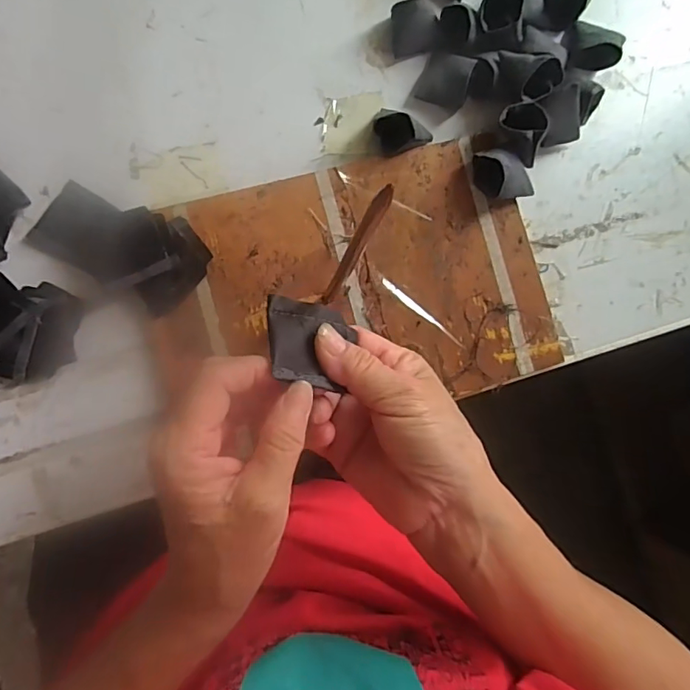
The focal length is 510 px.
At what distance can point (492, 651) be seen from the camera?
0.287 metres

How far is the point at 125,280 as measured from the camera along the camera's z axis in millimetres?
330

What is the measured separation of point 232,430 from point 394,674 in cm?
14.0

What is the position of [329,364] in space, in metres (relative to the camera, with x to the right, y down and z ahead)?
(-0.008, 0.008, 0.249)

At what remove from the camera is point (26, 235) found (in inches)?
13.21

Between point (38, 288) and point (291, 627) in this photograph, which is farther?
point (38, 288)

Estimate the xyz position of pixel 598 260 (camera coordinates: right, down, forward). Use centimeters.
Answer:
(19.2, -6.6, 38.9)

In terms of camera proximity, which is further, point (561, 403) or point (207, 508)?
point (561, 403)

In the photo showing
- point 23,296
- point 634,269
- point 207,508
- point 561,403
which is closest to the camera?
point 207,508

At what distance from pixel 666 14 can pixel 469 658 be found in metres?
0.483

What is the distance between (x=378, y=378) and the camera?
0.247 metres

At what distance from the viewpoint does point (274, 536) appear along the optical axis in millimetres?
224

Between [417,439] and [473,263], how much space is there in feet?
0.551

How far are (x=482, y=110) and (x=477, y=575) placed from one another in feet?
1.008

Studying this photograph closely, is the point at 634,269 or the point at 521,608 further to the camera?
the point at 634,269

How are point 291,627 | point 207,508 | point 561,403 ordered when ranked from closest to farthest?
point 207,508 → point 291,627 → point 561,403

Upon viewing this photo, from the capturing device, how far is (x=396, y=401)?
24.5 centimetres

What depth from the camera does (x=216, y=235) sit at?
13.41 inches

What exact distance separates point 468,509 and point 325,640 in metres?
0.103

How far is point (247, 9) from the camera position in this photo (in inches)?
13.89

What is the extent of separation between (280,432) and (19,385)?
8.40 inches

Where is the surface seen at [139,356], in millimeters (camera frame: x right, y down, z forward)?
(-137, 6, 342)

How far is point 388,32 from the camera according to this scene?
1.190 ft
